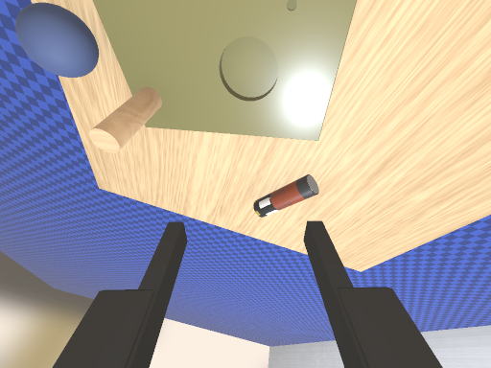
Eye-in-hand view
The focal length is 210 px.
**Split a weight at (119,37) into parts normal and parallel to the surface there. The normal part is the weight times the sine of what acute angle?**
~90 degrees

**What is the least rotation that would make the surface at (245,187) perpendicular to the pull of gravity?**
~0 degrees

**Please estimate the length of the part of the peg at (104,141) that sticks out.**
~0.06 metres

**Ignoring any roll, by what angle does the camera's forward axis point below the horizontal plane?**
~42 degrees

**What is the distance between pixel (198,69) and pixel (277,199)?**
~0.13 metres

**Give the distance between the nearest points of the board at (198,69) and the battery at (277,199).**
~0.04 metres

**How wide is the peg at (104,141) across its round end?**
~0.02 metres

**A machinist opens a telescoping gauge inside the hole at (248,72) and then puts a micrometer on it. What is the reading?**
~0.04 metres

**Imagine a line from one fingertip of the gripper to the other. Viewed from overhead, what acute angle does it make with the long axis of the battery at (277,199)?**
~46 degrees

